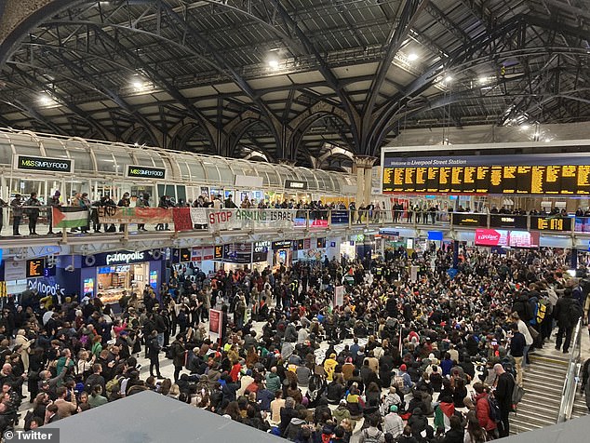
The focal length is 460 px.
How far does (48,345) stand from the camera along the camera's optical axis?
12.4 meters

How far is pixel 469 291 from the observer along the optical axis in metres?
21.3

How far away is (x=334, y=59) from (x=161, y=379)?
73.8 ft

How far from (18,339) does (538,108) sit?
134 ft

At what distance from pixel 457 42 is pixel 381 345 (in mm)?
22552

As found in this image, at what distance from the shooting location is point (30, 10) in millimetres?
11000

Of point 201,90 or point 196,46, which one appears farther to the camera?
point 201,90

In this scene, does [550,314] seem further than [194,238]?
No

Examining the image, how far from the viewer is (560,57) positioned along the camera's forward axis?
31.1m

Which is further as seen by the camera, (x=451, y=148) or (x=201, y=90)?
(x=201, y=90)

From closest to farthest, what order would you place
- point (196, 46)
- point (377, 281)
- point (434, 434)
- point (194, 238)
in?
point (434, 434) < point (194, 238) < point (377, 281) < point (196, 46)

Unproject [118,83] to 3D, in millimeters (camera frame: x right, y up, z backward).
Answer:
(-14611, 11450, -38344)

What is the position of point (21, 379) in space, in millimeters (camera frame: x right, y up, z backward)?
(-5879, -3395, -9961)

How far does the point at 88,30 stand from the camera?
93.1 feet

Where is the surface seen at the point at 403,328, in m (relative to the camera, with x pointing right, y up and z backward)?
(3.59, -3.53, -15.31)

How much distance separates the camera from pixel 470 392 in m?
12.2

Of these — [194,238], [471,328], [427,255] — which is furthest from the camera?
[427,255]

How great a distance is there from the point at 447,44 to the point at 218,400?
1054 inches

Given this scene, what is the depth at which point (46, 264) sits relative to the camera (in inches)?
687

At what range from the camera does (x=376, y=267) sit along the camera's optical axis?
98.5 feet

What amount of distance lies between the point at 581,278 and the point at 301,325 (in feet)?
37.8

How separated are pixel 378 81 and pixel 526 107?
15.1 metres

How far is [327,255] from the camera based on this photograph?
34.8 meters
